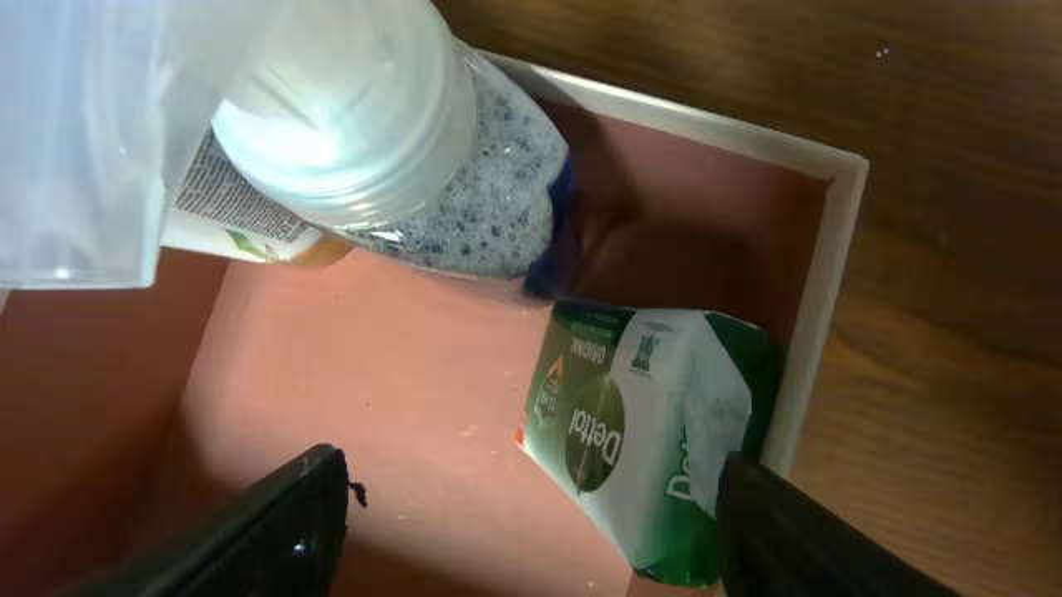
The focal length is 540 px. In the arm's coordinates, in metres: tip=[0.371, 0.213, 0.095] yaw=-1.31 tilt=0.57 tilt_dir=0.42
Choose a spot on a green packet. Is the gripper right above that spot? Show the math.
Green packet: at (654, 382)
Spot straight below the gripper: (545, 450)
Gap right in the image ≈ 0.025 m
Gap up in the image ≈ 0.019 m
Image right, in the arm's axes = (cos(yaw), sin(yaw)) = (cos(-1.31), sin(-1.31)) = (0.258, -0.966)
Image up, in the arm's axes = (-sin(yaw), cos(yaw)) = (0.966, 0.258)
Move = gap right × image right + gap up × image up = 0.025 × (0.258, -0.966) + 0.019 × (0.966, 0.258) = (0.025, -0.019) m
Target = tip + move = (0.371, 0.213) + (0.025, -0.019) = (0.396, 0.194) m
Length of the move = √(0.025² + (-0.019)²) = 0.031 m
Lined up (within 0.02 m)? 0.031 ≥ 0.02, so no
